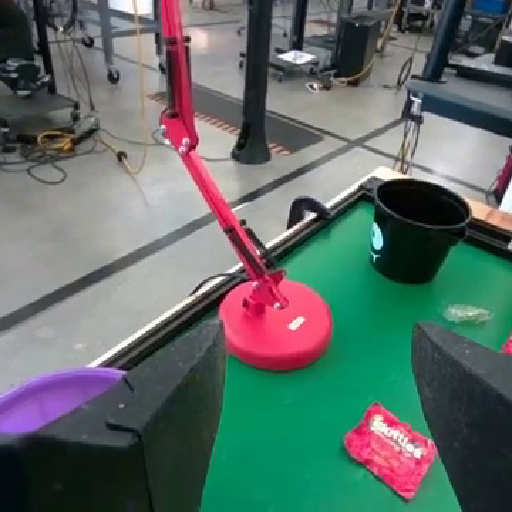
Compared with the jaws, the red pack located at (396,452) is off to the right.
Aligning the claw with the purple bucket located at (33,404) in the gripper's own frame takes 198 mm left and 167 mm down.
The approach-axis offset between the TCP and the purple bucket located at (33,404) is 193 mm.
